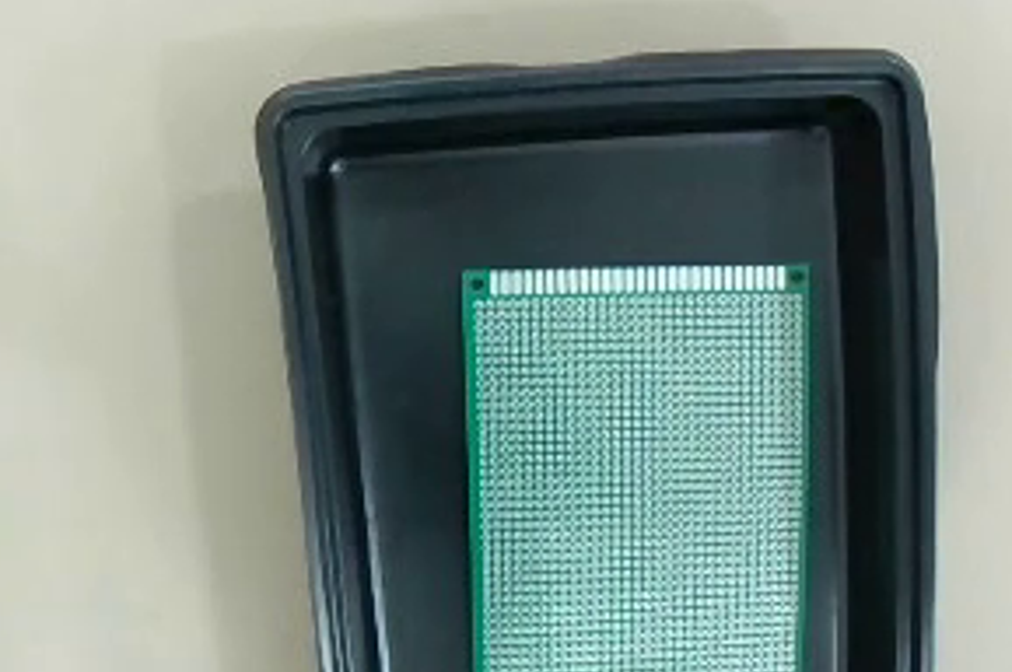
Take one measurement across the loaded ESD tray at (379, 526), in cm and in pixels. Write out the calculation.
Physical size: about 13.4 cm
Edge pixels: (304, 519), (932, 456)
Size in the image = sqrt((932 - 304)^2 + (519 - 456)^2) = 631 px
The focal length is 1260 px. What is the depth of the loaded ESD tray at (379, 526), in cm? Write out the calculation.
Depth = focal length * physical size / size in the image = 1260 * 13.4 / 631 = 26.8 cm
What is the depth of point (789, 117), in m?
0.253
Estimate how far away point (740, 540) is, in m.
0.285
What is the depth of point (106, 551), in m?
0.293
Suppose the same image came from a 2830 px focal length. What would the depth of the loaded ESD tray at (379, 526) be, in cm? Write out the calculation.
Depth = focal length * physical size / size in the image = 2830 * 13.4 / 631 = 60.1 cm
